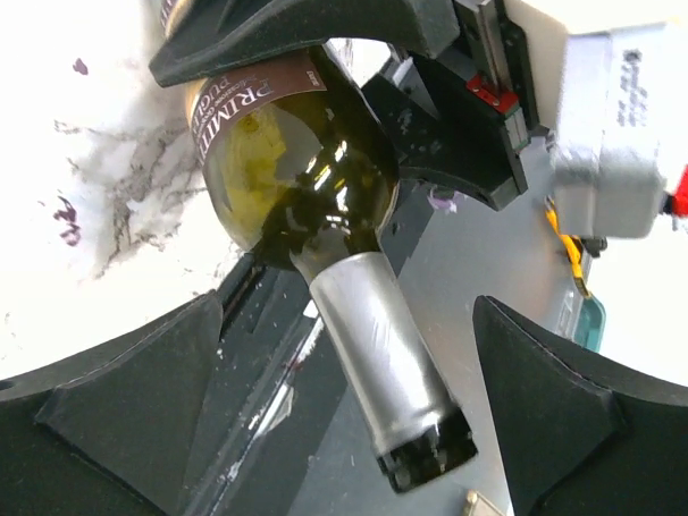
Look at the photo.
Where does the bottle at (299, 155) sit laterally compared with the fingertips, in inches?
Left by 0.6 inches.
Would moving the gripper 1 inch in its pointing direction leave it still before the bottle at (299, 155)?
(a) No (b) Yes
(b) Yes
